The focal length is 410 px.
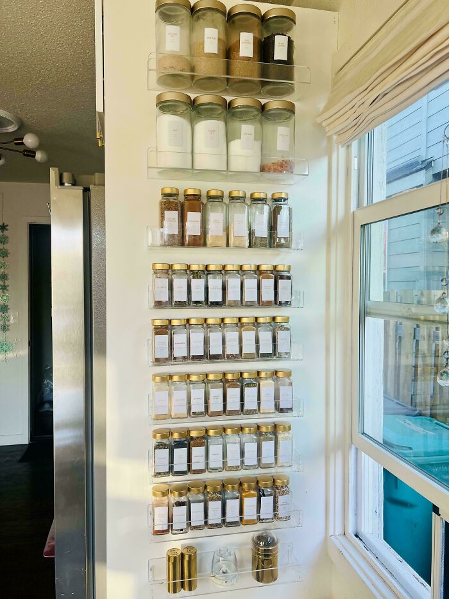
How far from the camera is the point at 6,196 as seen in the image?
3.98 metres

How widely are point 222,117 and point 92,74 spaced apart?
3.94 feet

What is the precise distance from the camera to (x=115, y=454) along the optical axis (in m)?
1.35

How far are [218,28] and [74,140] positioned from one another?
2.08 metres

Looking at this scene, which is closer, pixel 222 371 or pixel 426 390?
pixel 426 390

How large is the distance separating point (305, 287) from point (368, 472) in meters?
0.68

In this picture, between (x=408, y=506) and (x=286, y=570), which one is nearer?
(x=408, y=506)

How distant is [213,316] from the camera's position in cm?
137

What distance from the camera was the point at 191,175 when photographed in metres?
1.31

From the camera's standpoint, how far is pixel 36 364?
4.13 m

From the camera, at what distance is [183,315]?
1.36m

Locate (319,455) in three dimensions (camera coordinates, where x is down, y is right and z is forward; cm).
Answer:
(57, 35, 149)

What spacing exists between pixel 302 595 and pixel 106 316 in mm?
1225

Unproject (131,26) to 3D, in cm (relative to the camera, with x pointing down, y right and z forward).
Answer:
(-86, -29, 129)

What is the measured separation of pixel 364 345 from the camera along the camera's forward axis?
4.61 ft

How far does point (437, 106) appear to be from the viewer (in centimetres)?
104

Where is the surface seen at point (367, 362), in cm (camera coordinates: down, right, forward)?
(22, 49, 140)

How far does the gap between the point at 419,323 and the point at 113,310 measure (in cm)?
92

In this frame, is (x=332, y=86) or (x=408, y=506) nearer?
(x=408, y=506)

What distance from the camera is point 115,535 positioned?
1.35 m

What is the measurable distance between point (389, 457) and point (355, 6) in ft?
4.63
